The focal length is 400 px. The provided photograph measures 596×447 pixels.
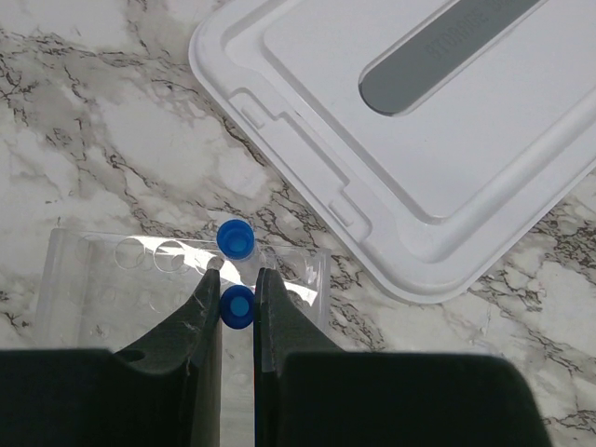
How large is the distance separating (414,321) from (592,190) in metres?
0.134

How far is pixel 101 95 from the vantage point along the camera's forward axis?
0.773 ft

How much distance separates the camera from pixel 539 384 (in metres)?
0.219

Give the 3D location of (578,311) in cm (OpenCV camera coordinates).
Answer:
(15.2, 4.8, 23.0)

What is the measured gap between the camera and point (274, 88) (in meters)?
0.229

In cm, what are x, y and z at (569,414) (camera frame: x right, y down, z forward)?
(13.9, 9.9, 21.7)

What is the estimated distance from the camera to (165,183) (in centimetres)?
22.6

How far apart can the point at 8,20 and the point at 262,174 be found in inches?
7.63

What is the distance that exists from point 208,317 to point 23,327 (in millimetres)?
166

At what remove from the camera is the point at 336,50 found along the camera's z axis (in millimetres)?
239

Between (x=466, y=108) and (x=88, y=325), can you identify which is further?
(x=466, y=108)

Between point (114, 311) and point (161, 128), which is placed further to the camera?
point (161, 128)

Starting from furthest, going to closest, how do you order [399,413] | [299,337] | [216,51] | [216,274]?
[216,51] → [216,274] → [299,337] → [399,413]

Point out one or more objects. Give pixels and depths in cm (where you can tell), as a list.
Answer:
- clear rack (100, 280)
- blue-capped tube (237, 306): 12.2 cm

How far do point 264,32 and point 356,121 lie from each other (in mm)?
78

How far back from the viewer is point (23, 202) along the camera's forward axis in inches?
8.52

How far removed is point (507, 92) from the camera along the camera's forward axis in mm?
242

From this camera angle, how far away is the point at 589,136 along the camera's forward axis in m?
0.240
